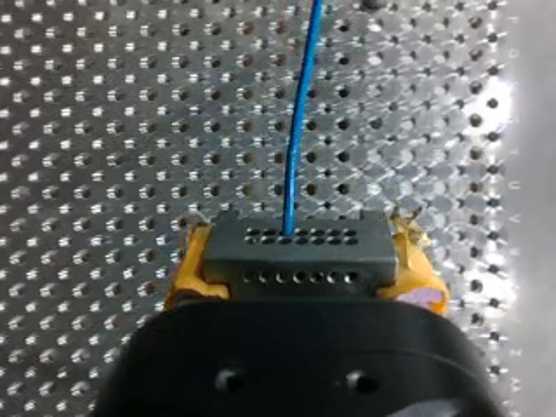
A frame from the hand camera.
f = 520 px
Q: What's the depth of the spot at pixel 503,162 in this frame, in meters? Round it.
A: around 0.31 meters
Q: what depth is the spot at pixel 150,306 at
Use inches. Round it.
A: around 13 inches
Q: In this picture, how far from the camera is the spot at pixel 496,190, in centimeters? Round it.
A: around 31 centimeters
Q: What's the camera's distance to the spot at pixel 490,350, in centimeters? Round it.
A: around 31 centimeters
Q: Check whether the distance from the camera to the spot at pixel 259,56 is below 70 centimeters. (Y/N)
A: Y
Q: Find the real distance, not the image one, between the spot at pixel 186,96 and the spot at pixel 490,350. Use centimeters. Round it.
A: around 24 centimeters
